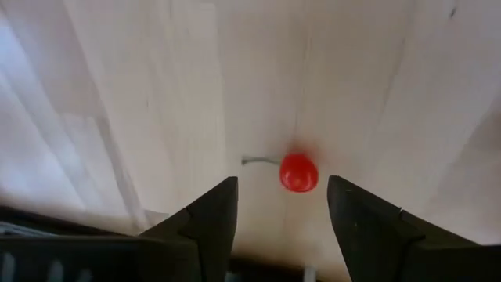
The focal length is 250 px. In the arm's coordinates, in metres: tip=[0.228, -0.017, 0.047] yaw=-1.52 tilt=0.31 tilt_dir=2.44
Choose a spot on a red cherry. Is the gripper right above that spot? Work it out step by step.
Red cherry: at (298, 168)
Spot straight below the gripper: (289, 128)
Error right in the image ≈ 0.008 m
Error up in the image ≈ -0.020 m
Image right, in the arm's axes = (cos(yaw), sin(yaw)) = (cos(-1.52), sin(-1.52)) = (0.051, -0.999)
Image up, in the arm's axes = (-sin(yaw), cos(yaw)) = (0.999, 0.051)
Move = error right * image right + error up * image up = 0.008 * (0.051, -0.999) + (-0.020) * (0.999, 0.051) = (-0.020, -0.009) m
New position = tip + move = (0.228, -0.017) + (-0.020, -0.009) = (0.208, -0.026) m
Distance to move = sqrt((-0.020)^2 + (-0.009)^2) = 0.022 m
Lined up (within 0.02 m)? 0.022 >= 0.02, so no
